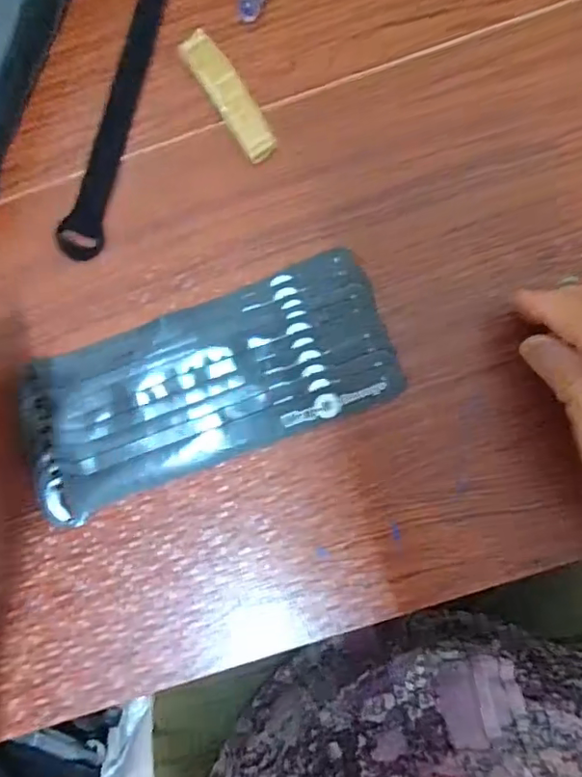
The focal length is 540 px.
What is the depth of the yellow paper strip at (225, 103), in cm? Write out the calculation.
Opposite edges: (189, 36), (270, 155)
Real span ≈ 8.3 cm
Apparent span = √((270 − 189)² + (155 − 36)²) = 144 px
Distance from the camera = focal length × real span / apparent span = 540 × 8.3 / 144 = 31.1 cm
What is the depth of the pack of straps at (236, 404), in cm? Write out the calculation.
Opposite edges: (27, 455), (381, 320)
Real span ≈ 20.4 cm
Apparent span = √((381 − 27)² + (455 − 320)²) = 379 px
Distance from the camera = focal length × real span / apparent span = 540 × 20.4 / 379 = 29.1 cm
